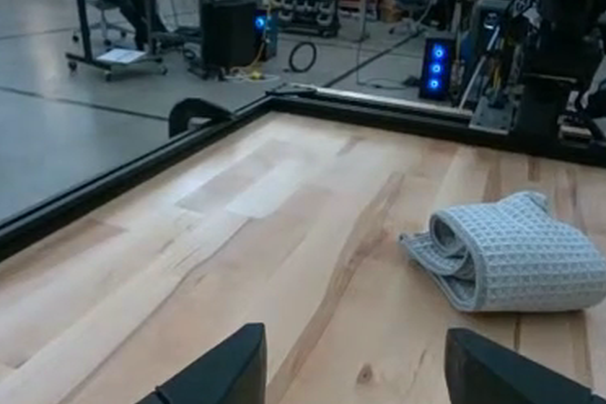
the waffle-textured cloth at pixel column 509, row 261 horizontal side vs hand ... Right
fingers to the waffle-textured cloth at pixel column 509, row 261 forward along the gripper's pointing direction ... 0.218 metres
